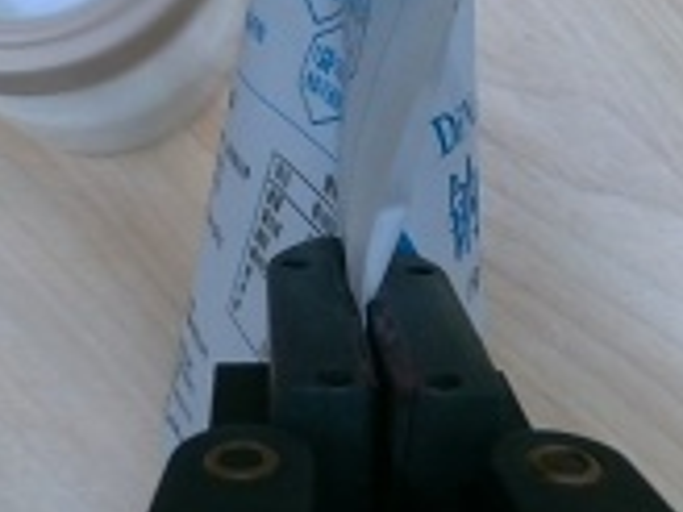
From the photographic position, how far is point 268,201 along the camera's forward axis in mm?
137

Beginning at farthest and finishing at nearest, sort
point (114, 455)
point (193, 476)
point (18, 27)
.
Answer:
point (114, 455) > point (18, 27) > point (193, 476)

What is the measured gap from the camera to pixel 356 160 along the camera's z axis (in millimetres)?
105

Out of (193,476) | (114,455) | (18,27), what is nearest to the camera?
(193,476)

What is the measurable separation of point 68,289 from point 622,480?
7.59 inches

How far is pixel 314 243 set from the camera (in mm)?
121

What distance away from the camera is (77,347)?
0.784 feet

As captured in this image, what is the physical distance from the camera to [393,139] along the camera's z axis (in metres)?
0.099

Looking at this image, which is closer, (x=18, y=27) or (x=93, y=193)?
(x=18, y=27)

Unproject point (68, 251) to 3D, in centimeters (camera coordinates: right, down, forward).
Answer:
(-7.4, -0.1, 24.0)

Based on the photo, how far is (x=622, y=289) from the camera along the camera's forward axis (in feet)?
0.830

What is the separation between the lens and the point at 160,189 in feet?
0.797

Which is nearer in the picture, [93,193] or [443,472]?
[443,472]

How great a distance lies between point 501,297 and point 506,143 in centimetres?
4.2

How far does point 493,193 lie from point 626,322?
0.166 feet

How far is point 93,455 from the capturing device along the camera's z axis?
0.781 ft

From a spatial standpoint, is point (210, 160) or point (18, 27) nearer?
point (18, 27)

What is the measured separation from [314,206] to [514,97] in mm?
136

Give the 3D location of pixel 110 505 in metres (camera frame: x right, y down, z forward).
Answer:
(-0.062, 0.067, 0.238)

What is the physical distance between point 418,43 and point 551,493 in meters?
0.048

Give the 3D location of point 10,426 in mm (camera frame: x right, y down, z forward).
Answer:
(-89, 46, 236)

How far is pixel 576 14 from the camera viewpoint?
0.255 meters

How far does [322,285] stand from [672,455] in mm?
184
